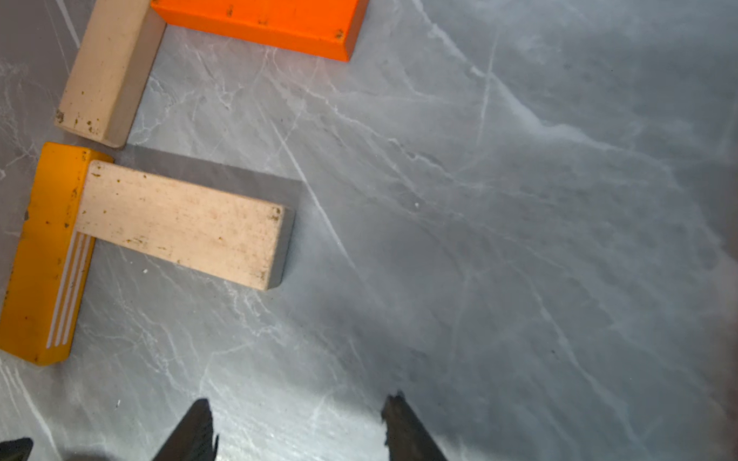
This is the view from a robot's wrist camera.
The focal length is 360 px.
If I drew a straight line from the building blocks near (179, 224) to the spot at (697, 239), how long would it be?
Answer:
Around 16.8cm.
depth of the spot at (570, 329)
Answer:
Its depth is about 13.0cm.
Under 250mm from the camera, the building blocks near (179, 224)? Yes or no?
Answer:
Yes
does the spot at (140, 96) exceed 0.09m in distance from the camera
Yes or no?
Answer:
Yes
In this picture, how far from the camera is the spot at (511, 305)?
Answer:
Maybe 13.2cm.
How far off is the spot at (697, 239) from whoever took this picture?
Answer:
I'd say 13.0cm.
